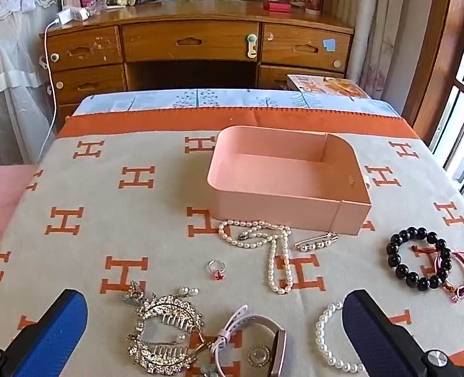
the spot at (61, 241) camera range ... 0.300 meters
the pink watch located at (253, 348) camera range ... 0.230 meters
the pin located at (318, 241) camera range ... 0.314 meters
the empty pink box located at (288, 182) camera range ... 0.384 meters
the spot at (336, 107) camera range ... 0.562 meters
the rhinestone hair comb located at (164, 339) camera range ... 0.233 meters
